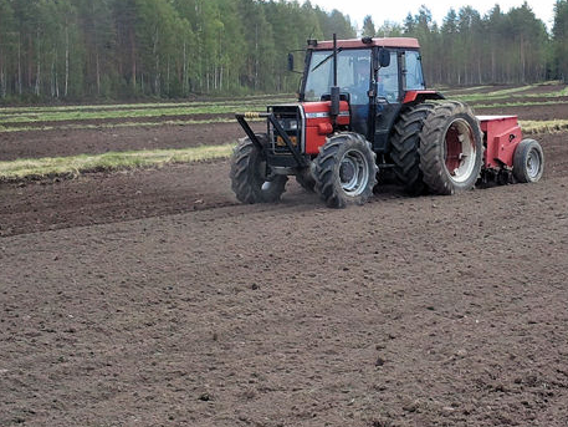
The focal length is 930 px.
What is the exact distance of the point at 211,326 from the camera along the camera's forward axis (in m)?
7.39

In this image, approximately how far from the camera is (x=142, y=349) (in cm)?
689

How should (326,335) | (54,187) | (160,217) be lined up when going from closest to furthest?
(326,335) → (160,217) → (54,187)

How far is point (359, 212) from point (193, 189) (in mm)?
4455

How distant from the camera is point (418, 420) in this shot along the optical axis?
17.5ft

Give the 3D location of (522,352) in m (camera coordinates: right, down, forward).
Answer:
(1.68, 0.98, 6.38)

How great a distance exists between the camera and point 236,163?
13.9 m

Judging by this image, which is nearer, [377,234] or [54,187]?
[377,234]

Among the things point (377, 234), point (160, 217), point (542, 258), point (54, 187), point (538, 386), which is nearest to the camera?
point (538, 386)

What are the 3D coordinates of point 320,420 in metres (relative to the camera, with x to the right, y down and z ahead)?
(0.21, 1.20, 5.39)

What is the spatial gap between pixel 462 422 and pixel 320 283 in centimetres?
348

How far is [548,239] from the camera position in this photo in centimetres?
1012

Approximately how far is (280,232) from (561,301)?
447cm

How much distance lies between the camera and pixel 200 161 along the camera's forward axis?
2091 cm

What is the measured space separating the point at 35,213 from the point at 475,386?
31.6 feet

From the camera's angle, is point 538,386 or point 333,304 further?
point 333,304

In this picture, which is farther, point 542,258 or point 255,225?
point 255,225

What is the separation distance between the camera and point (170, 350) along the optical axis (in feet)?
22.4

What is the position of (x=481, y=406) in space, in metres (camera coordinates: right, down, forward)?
(1.19, 1.17, 5.50)

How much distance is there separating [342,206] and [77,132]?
21417mm

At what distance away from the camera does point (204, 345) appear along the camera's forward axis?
273 inches

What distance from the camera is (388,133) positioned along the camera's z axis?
45.7ft

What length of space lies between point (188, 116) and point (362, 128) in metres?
31.5
